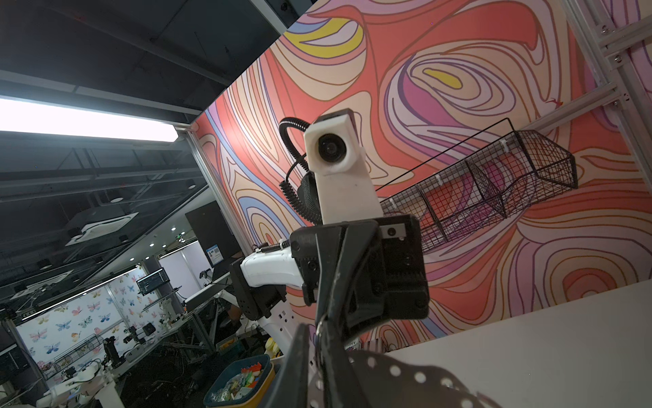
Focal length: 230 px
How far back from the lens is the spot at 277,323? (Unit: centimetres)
The spot at 277,323 sits about 47.7 cm away.

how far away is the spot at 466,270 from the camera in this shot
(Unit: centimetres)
Roughly 65.0 cm.

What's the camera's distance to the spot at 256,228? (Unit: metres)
0.829 m or so.

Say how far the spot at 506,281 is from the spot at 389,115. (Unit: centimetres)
I get 53.2 cm.

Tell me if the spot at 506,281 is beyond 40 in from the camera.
No.

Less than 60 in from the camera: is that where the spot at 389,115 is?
Yes.

